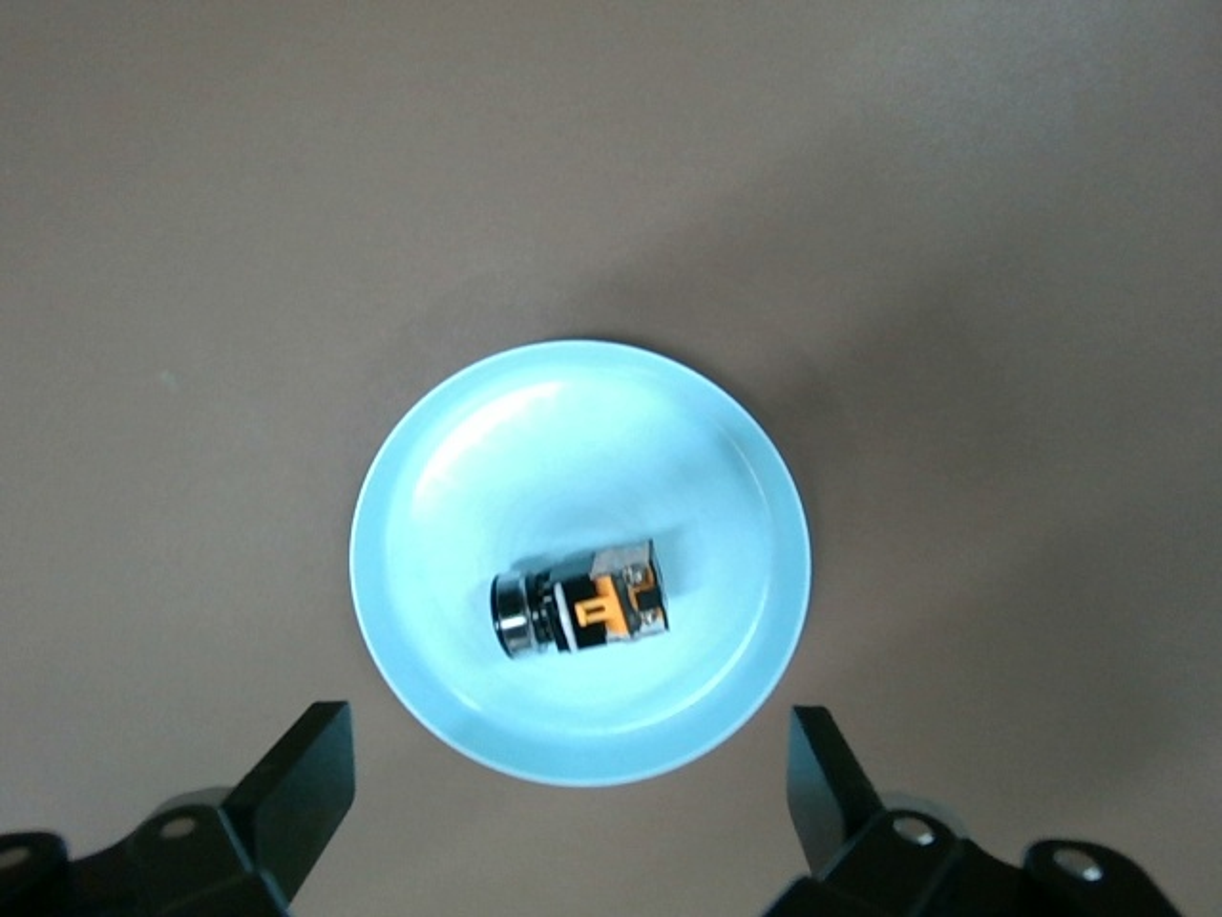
- measured depth of the blue plate at (554, 449) (centimeters): 30
- the blue plate at (554, 449) - width (centimeters): 18
